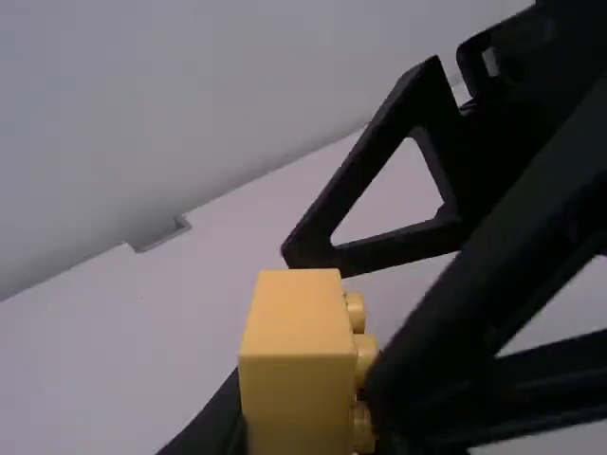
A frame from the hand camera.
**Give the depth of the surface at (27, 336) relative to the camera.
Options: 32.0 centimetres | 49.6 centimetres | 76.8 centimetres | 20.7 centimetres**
32.0 centimetres

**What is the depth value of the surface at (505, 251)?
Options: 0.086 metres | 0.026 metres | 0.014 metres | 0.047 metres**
0.047 metres

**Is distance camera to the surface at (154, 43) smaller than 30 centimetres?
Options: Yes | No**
No

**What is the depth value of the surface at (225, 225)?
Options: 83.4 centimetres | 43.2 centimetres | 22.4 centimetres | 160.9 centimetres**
43.2 centimetres

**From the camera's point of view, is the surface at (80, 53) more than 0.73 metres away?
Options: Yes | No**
No

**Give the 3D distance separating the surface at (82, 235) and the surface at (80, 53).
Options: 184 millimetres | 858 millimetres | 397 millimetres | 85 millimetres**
184 millimetres

